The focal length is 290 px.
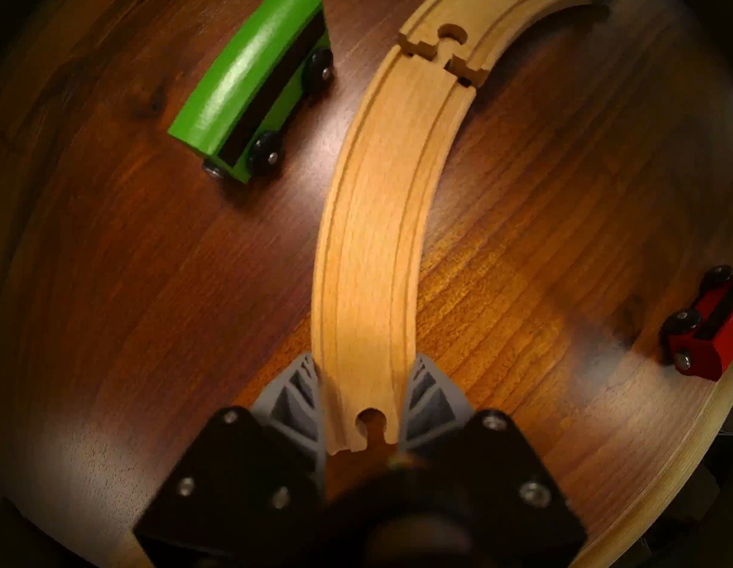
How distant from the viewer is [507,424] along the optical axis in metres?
0.07

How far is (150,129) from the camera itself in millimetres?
123

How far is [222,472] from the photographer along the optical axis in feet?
0.20

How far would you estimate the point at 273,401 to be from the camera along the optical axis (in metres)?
0.09

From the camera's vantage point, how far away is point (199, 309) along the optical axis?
12.4cm

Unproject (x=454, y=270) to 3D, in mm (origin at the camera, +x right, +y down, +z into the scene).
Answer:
(37, -6, 122)

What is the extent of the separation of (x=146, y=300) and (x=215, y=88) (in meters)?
0.10

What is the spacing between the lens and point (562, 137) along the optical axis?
120 mm

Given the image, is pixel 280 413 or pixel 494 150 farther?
pixel 494 150

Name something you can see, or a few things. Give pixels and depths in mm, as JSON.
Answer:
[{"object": "green car", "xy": [249, 88], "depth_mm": 88}]

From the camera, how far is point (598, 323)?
0.12 meters

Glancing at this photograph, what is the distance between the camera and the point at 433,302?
0.401 feet

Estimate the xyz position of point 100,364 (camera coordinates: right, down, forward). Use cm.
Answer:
(-13.4, 4.1, 12.5)

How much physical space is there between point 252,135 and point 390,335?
3.57 inches

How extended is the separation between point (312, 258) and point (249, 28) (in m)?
0.09

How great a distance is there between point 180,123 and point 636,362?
0.22 metres
